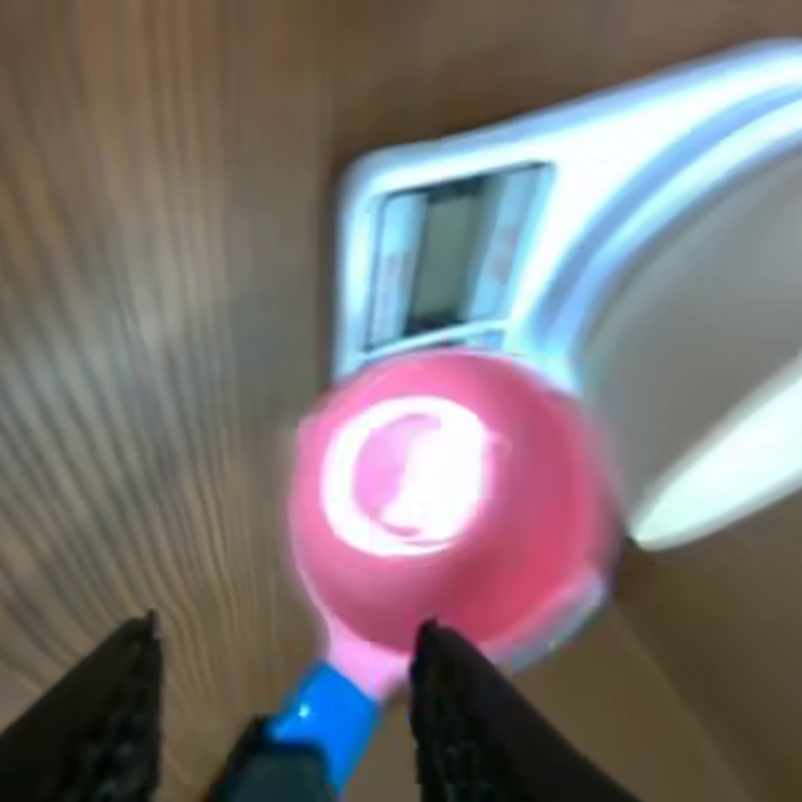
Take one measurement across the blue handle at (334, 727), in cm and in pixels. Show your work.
True span ≈ 2.1 cm
Edges: (293, 695), (363, 750)
Span in the image = √((363 − 293)² + (750 − 695)²) = 89 px
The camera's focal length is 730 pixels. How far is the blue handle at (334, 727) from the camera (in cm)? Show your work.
Depth = focal length × true span / span in the image = 730 × 2.1 / 89 = 17.2 cm
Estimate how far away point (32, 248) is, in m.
0.18
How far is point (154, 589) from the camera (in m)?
0.37
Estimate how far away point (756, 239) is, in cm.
19.8
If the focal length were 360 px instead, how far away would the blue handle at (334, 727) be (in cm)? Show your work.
Depth = focal length × true span / span in the image = 360 × 2.1 / 89 = 8.5 cm
